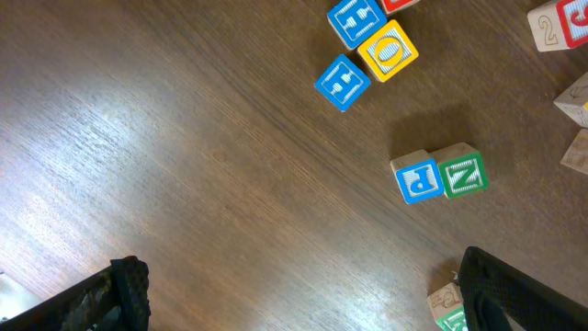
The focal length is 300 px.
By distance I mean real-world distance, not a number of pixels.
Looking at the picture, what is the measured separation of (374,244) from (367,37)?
182 millimetres

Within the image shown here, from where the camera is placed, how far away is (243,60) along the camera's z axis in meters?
0.252

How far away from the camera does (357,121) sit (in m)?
0.252

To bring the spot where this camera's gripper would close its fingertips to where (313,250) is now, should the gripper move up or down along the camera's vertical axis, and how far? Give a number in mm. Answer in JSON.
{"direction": "down", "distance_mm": 50}

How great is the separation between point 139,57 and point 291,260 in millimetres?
240

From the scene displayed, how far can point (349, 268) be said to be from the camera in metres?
0.295

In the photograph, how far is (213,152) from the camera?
0.924 ft

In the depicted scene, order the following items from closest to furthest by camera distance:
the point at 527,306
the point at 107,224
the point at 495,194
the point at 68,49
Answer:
the point at 527,306 < the point at 495,194 < the point at 68,49 < the point at 107,224

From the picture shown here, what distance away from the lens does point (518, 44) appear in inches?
8.51

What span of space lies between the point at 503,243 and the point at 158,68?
13.56 inches

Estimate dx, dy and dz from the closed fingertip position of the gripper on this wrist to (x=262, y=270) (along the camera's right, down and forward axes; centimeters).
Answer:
(-3.3, 7.6, 21.8)

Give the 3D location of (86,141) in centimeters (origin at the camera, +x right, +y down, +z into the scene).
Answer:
(-21.2, -2.5, 30.2)

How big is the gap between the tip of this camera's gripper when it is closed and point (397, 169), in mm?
161

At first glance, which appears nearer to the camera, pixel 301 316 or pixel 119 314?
pixel 119 314

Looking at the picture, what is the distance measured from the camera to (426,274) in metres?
0.283

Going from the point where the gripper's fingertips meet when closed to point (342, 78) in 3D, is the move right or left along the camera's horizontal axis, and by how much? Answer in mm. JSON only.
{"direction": "right", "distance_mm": 35}

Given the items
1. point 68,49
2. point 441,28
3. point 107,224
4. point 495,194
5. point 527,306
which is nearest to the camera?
point 527,306

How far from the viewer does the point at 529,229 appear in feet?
0.835

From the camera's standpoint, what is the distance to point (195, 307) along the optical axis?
0.345m

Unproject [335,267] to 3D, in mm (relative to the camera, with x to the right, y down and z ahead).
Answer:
(41, 101, 297)

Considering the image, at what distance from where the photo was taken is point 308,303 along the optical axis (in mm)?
317

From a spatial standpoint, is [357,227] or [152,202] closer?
[357,227]

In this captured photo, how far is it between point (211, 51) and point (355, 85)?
0.127 metres

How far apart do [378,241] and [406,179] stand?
0.080 metres

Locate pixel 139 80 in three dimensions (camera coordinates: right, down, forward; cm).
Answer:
(-14.3, -7.9, 27.3)

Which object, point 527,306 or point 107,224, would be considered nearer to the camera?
point 527,306

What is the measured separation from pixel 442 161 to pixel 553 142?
93 mm
